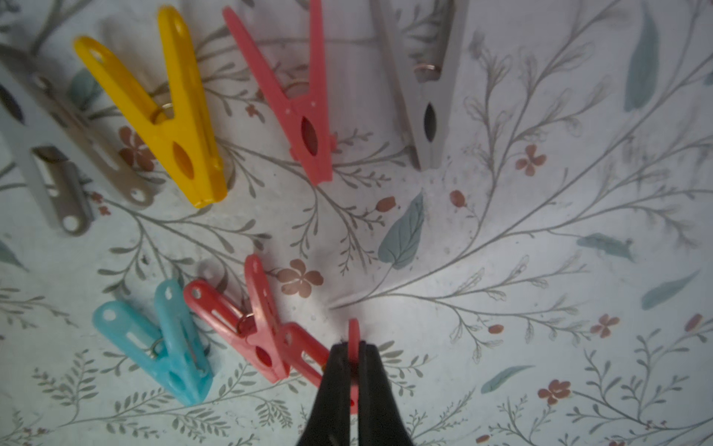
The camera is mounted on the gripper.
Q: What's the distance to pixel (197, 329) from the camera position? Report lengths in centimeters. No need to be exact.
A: 12 centimeters
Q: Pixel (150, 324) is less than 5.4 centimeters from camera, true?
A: no
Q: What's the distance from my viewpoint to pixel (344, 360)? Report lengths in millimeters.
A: 86 millimeters
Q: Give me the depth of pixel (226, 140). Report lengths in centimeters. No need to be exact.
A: 9 centimeters
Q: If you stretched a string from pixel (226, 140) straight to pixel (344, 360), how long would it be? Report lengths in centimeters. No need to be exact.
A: 9 centimeters
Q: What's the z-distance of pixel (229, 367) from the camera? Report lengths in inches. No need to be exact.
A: 5 inches
